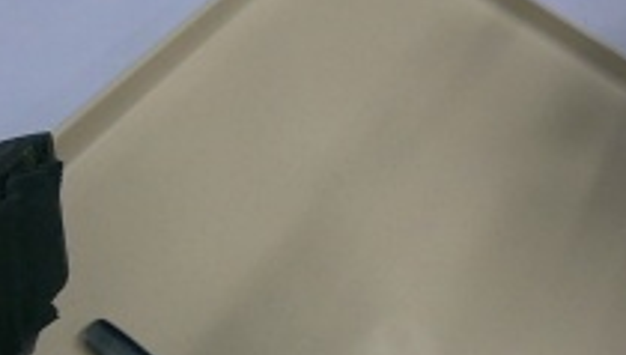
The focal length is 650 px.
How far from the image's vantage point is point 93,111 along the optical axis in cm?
22.2

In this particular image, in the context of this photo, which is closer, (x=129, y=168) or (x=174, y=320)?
(x=174, y=320)

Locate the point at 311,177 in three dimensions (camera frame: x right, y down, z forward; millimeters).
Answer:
(-1, 0, 243)

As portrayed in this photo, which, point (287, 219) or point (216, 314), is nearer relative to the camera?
point (216, 314)

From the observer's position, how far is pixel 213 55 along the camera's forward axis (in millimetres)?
260

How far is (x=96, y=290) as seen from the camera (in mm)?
200

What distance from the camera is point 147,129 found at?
0.234 meters

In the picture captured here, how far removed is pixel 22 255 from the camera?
0.246 ft

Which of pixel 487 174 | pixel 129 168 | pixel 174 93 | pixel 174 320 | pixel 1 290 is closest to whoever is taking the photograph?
pixel 1 290

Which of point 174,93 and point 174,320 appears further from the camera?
point 174,93

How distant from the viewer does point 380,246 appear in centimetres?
23.6

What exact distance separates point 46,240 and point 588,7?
0.343m

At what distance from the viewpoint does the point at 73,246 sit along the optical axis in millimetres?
205

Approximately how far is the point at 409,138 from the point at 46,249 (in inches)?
7.94

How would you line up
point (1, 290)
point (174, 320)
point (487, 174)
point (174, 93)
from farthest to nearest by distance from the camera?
point (487, 174) → point (174, 93) → point (174, 320) → point (1, 290)

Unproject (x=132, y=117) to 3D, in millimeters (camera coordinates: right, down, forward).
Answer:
(-66, -22, 235)

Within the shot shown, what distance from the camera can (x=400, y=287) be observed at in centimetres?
23.0

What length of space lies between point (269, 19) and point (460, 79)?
90mm

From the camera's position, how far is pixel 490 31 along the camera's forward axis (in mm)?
315

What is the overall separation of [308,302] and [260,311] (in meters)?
0.017

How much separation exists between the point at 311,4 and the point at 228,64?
0.057 m

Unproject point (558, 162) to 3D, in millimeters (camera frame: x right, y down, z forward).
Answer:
(107, -7, 281)

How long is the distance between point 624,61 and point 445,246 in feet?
0.495
